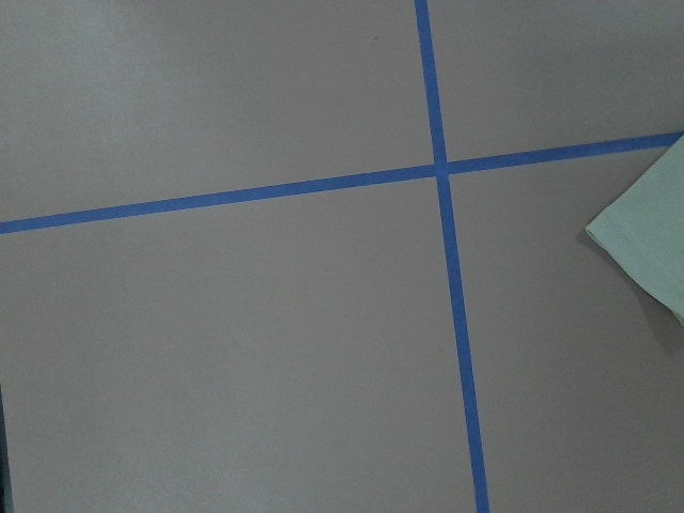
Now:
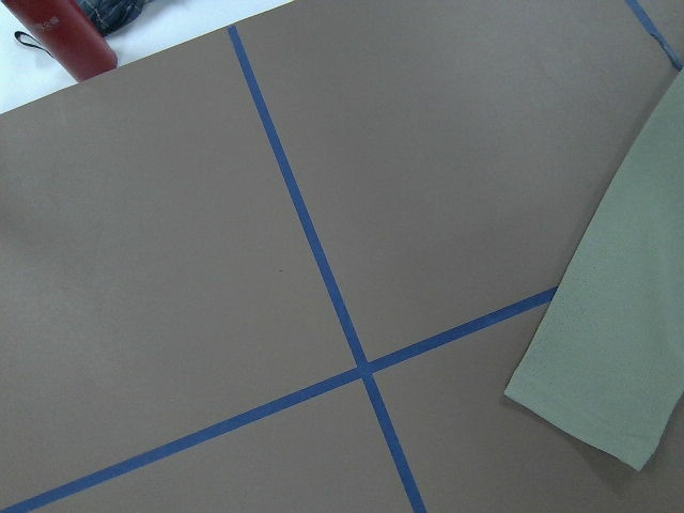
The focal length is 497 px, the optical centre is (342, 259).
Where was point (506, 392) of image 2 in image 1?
[587, 227]
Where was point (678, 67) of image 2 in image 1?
out of view
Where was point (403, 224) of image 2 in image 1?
[531, 17]
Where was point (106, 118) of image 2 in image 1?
out of view
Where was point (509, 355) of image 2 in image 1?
[603, 191]
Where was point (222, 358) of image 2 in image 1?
[293, 120]
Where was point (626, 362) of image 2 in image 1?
out of view
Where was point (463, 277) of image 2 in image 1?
[581, 94]
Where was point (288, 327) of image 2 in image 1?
[370, 104]
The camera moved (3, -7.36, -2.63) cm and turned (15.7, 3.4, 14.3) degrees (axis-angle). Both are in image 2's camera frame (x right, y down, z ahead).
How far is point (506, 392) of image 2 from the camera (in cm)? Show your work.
Same point in image 1: (587, 227)
Lens distortion: small
Corrected for the turn = (587, 227) rotated by (-15.7, -3.4, -14.3) degrees = (554, 307)
Shift in y = 307 - 392 = -85 px
Pixels from centre = 307 - 259 = 48 px
Depth = (focal length * move down - pixels from centre * move ahead) / shift = (497 * (-7.36) - 48 * (-2.63)) / (-85) = (-3657.92 - (-126.24)) / (-85) = -3531.68 / (-85) = 41.5 cm
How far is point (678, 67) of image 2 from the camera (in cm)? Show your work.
Same point in image 1: out of view, so can't triangulate
Depth by eye ~ 49.2 cm
